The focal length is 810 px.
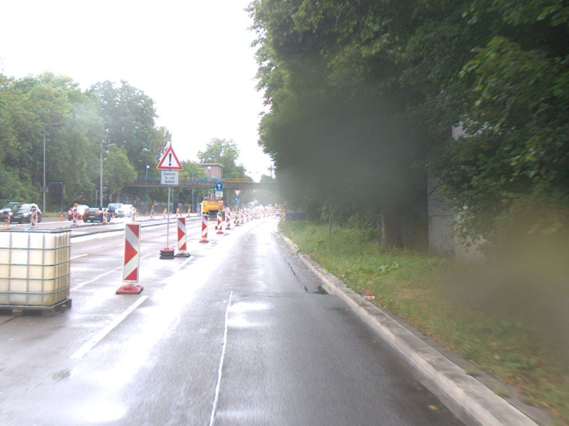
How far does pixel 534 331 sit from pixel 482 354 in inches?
33.3

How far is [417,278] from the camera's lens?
45.4 feet

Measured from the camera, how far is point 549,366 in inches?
279

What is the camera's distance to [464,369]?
7.24m

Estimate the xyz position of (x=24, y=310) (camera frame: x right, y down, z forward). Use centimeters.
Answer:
(-370, 133, 1141)

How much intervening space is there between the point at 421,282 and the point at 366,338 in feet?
14.3

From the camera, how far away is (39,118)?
74511 millimetres

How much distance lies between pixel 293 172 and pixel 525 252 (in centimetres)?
3981

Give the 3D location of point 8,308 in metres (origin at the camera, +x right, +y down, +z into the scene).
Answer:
(-3.94, 1.30, 11.42)

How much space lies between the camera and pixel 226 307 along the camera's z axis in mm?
12934

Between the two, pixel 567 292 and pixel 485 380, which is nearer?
pixel 485 380

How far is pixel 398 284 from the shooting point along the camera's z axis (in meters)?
14.2

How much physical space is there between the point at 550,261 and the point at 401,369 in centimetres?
421

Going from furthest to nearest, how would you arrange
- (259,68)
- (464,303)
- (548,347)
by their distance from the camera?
1. (259,68)
2. (464,303)
3. (548,347)

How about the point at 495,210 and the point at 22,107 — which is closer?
the point at 495,210

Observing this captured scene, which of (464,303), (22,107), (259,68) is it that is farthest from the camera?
(22,107)

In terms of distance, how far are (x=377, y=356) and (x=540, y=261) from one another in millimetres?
3565

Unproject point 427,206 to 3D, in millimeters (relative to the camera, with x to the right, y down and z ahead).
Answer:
(4397, -178, 24863)

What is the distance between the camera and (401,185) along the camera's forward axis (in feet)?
81.3

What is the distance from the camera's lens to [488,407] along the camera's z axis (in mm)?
5989

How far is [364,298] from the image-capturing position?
43.3 ft

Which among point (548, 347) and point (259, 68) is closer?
point (548, 347)

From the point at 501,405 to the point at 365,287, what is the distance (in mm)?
8816
